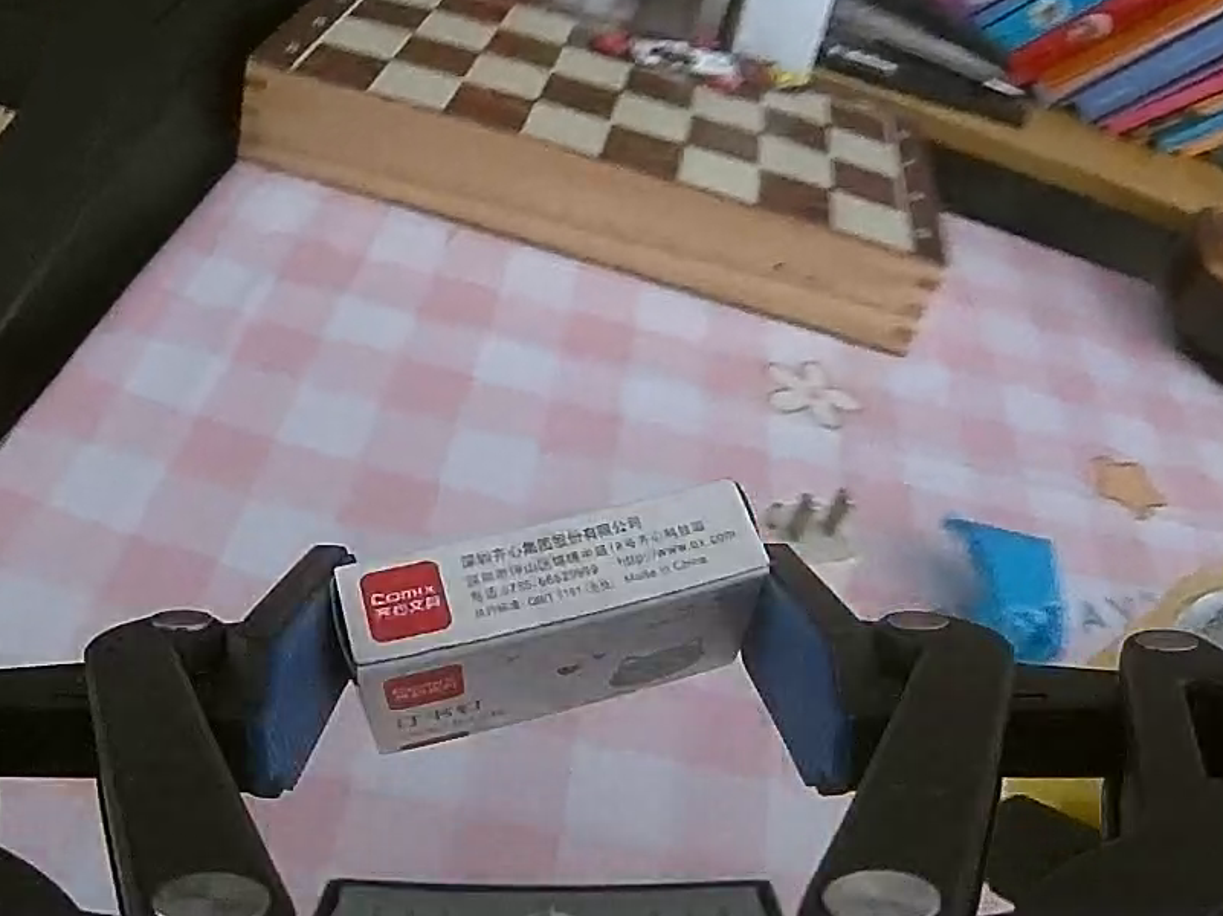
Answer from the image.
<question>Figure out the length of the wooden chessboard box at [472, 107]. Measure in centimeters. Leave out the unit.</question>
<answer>28.4</answer>
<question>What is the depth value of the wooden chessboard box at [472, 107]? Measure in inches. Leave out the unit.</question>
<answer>17.4</answer>
